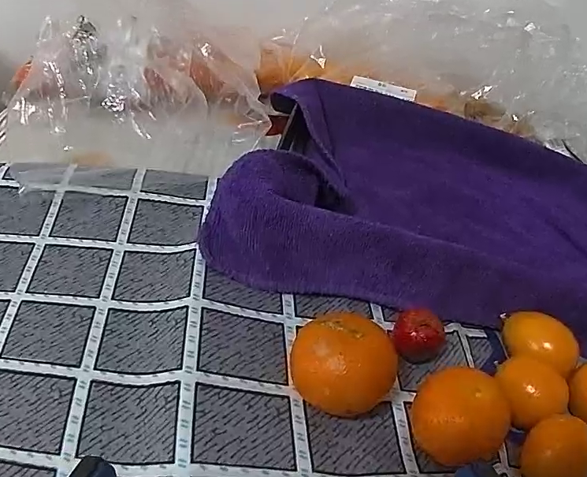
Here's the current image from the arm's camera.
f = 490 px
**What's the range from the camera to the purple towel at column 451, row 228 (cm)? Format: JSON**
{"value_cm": 29.3}

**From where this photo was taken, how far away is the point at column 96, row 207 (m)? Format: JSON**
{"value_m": 0.248}

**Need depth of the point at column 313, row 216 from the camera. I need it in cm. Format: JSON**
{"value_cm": 21.4}

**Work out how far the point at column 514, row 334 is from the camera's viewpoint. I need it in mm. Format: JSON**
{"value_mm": 208}

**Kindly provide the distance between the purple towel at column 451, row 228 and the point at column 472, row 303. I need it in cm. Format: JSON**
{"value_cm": 8.3}

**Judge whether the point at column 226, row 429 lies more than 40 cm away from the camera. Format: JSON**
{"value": false}

